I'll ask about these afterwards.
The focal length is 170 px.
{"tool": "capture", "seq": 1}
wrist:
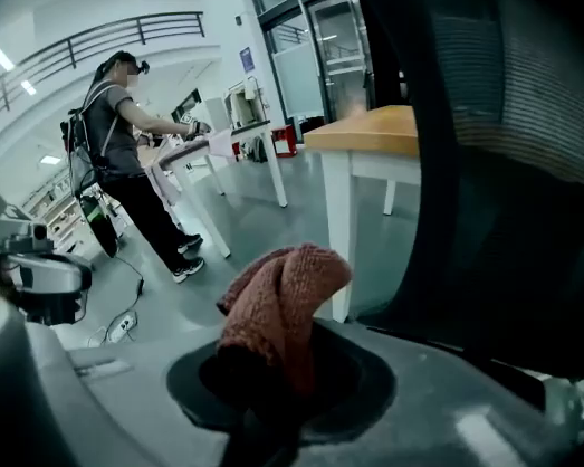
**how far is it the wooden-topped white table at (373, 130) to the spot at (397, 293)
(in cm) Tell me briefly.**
I get 21.1 centimeters.

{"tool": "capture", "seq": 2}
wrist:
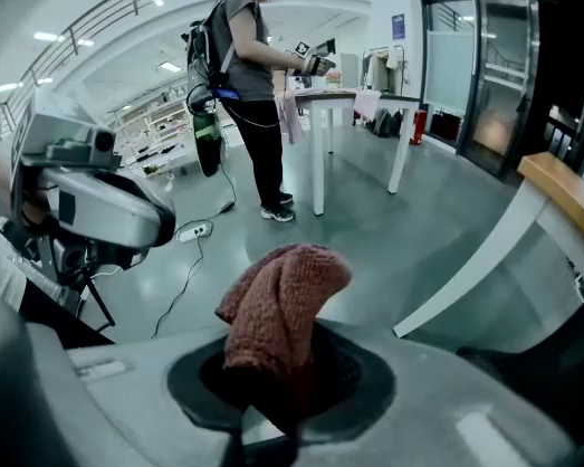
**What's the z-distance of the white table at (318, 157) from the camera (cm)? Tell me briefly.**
Approximately 89.8 centimeters.

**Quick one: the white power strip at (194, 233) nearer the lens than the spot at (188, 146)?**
yes

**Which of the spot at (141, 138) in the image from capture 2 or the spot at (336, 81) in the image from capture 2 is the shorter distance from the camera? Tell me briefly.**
It looks like the spot at (336, 81) in the image from capture 2 is nearer.

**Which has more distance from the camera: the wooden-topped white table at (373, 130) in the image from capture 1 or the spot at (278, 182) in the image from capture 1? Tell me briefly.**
The spot at (278, 182) in the image from capture 1.

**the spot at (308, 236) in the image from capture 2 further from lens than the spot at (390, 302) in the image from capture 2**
yes

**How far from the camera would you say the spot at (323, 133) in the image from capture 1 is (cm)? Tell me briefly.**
It's about 22.6 centimeters away.

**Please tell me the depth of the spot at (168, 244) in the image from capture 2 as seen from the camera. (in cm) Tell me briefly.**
117.0 centimeters.

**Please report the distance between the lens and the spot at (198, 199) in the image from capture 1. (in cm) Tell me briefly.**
Maybe 88.5 centimeters.

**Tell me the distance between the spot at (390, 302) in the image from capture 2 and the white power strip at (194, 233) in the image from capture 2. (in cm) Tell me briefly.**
Around 134.3 centimeters.

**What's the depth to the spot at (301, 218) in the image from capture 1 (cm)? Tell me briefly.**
Approximately 135.1 centimeters.

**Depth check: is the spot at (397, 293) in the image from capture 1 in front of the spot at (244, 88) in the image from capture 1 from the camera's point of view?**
yes

